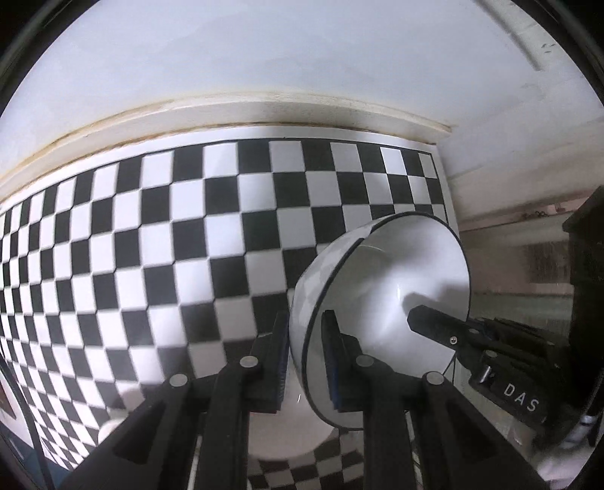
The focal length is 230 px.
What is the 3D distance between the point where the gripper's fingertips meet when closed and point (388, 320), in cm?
7.7

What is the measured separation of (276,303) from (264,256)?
2.03 inches

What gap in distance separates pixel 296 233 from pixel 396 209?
0.473 ft

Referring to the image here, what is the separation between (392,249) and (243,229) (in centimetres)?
15.2

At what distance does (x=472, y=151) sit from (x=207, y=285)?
521 mm

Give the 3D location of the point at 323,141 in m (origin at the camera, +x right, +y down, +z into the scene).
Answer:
(0.026, -0.146, 0.271)

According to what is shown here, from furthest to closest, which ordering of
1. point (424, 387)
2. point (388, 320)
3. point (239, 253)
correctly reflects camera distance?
point (239, 253), point (388, 320), point (424, 387)

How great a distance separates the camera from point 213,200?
0.755 feet

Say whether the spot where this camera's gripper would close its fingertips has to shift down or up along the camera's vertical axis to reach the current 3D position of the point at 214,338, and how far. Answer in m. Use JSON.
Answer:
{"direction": "down", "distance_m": 0.054}

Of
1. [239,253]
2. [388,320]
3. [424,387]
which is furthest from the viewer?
[239,253]

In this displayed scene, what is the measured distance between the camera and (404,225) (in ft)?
0.451

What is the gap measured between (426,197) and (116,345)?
0.466 meters

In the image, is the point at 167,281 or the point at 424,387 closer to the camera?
the point at 424,387

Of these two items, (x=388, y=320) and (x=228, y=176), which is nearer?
(x=388, y=320)

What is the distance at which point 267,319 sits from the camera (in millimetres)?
236

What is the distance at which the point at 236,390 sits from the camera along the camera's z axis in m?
0.062

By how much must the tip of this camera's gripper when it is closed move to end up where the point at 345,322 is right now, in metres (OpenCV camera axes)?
(0.031, 0.014, 0.033)

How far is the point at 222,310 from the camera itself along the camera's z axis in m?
0.226

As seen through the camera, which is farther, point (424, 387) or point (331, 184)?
point (331, 184)

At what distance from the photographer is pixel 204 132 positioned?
231 millimetres

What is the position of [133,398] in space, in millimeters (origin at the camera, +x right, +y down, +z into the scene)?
(-206, 173, 182)

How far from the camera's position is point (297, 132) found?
0.261m

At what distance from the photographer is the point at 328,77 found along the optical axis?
0.195 meters

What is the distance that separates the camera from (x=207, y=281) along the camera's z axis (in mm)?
224

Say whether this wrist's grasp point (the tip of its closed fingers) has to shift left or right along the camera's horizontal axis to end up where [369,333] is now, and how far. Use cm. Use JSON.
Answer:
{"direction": "right", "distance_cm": 5.1}

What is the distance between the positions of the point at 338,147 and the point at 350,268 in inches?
7.54

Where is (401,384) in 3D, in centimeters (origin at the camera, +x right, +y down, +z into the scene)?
(3.3, 4.4, 6.5)
